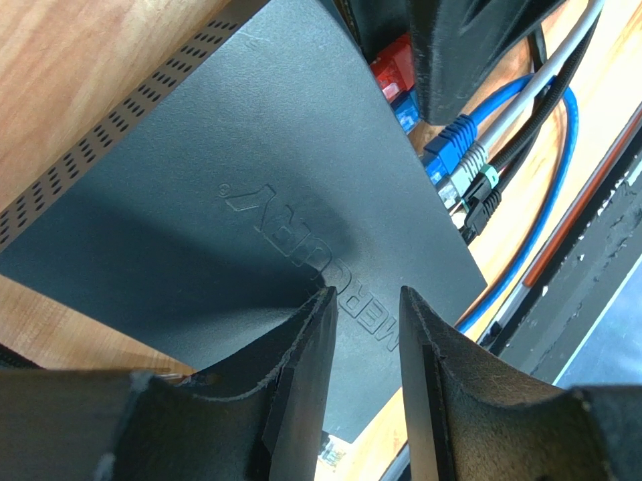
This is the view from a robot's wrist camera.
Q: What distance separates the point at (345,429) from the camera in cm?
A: 18.8 cm
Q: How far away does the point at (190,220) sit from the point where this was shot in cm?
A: 11.4 cm
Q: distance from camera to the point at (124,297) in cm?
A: 11.4 cm
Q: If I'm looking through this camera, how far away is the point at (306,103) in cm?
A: 11.8 cm
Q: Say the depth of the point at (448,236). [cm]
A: 17.2 cm
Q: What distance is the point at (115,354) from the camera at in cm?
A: 15.4 cm
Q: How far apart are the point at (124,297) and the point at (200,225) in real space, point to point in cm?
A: 2.6 cm
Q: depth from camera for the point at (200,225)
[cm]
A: 11.7 cm
